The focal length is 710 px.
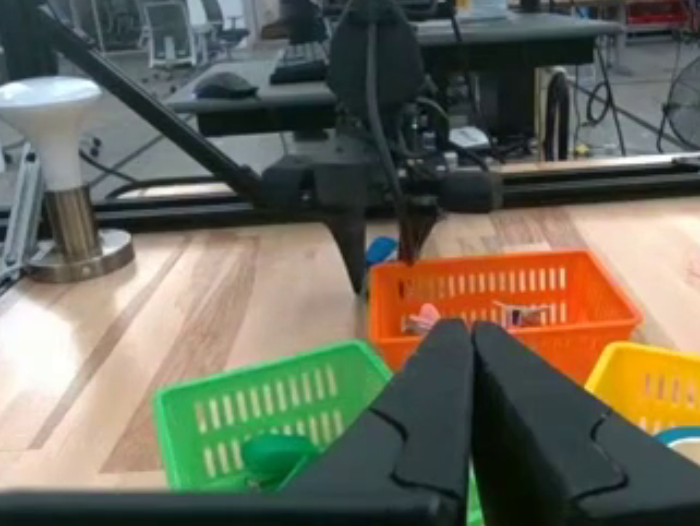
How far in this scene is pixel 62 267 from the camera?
0.664 m

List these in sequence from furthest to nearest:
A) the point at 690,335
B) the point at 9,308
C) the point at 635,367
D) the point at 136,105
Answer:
the point at 136,105 → the point at 9,308 → the point at 690,335 → the point at 635,367

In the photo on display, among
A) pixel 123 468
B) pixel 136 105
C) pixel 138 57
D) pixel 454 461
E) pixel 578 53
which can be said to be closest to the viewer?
pixel 454 461

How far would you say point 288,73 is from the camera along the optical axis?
123.4 cm

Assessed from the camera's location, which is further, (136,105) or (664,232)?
(136,105)

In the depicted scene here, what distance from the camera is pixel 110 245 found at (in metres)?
0.703

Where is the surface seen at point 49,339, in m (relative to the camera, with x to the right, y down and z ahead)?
(-0.228, 0.057, 0.560)

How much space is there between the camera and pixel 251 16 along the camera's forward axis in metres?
4.037

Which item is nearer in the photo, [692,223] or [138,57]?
[692,223]

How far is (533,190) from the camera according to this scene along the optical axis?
0.759m

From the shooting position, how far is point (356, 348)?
385mm

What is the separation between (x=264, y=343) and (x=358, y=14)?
23.9cm

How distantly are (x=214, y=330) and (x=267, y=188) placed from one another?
0.118 m

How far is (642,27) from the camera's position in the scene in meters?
4.000

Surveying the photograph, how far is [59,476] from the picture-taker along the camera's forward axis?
40.1 cm

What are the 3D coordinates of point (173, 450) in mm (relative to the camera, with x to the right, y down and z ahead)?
(-78, 83, 325)

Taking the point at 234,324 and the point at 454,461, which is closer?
the point at 454,461

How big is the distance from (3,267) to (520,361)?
2.258 feet

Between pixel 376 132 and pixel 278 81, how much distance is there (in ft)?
2.690

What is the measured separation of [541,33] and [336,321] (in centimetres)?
78.1

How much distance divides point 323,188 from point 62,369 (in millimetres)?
223

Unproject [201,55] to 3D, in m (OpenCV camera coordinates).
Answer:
(-0.841, -1.187, 4.056)

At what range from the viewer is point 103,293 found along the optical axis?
0.637 m
